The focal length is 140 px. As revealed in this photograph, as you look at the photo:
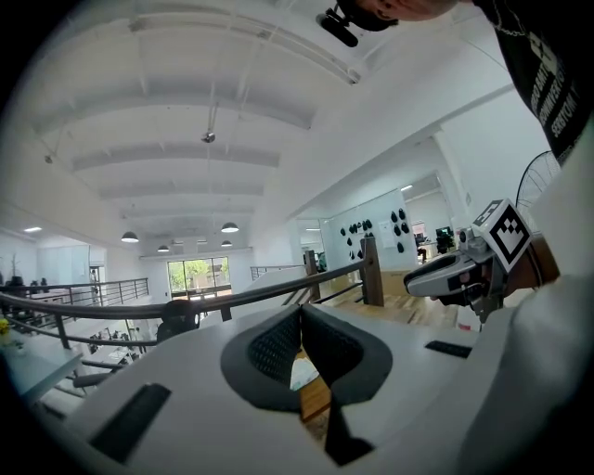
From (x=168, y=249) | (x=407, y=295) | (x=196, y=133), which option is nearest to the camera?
(x=196, y=133)

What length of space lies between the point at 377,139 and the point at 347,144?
460 millimetres

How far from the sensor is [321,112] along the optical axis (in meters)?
2.010

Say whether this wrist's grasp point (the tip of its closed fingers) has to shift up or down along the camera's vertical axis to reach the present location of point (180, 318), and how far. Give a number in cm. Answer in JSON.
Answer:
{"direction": "down", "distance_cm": 33.5}

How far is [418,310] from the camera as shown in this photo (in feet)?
5.536

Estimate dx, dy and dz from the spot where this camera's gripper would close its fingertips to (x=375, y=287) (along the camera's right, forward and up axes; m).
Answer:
(0.933, 1.455, -0.568)

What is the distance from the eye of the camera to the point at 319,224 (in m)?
4.655

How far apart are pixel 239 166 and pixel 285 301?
333.0cm

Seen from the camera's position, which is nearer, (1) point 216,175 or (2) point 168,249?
(1) point 216,175

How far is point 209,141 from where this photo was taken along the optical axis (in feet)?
4.830

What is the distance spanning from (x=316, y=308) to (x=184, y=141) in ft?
11.662

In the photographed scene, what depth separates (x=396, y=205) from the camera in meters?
2.921

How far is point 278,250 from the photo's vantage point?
13.606 feet

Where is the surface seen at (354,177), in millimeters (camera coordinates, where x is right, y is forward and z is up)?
(793, 1875, 863)

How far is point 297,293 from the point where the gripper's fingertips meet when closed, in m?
2.701

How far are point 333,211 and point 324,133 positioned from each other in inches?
105.69

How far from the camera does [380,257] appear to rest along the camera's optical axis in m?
3.330

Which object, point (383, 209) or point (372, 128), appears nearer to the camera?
point (372, 128)

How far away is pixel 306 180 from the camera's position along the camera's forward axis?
8.374 ft

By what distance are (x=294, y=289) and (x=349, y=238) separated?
11.449ft

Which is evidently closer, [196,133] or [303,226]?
[196,133]

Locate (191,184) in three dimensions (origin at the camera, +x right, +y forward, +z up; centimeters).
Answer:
(-295.3, 318.1, 145.7)

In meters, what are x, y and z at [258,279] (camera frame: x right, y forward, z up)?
(-0.704, 2.323, -0.739)

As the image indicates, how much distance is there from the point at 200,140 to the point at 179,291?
5.471 m

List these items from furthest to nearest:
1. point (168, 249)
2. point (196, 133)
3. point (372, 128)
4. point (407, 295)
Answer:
1. point (168, 249)
2. point (407, 295)
3. point (196, 133)
4. point (372, 128)

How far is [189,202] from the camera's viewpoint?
12.226 feet

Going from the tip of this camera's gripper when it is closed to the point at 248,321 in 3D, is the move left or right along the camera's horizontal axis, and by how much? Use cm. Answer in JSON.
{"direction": "left", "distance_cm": 3.9}
